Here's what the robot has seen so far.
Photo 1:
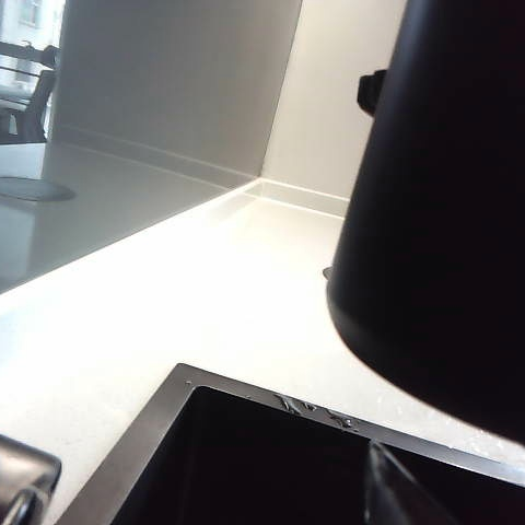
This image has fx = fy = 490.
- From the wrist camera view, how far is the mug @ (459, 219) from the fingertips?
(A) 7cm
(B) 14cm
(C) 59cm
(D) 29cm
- (A) 7cm
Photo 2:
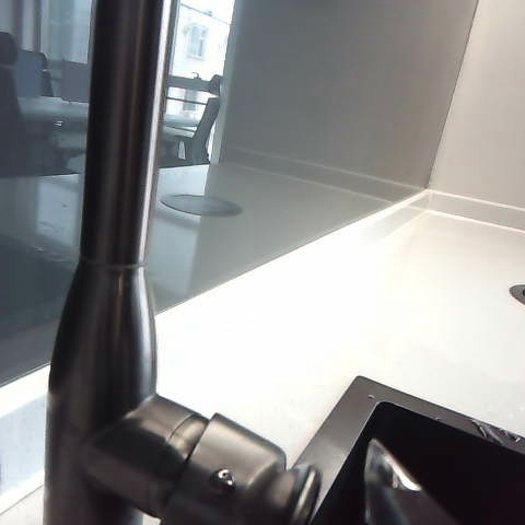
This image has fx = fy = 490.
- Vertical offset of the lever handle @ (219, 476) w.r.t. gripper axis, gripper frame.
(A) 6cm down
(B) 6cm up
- (A) 6cm down
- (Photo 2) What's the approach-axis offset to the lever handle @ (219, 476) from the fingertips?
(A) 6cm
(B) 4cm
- (B) 4cm
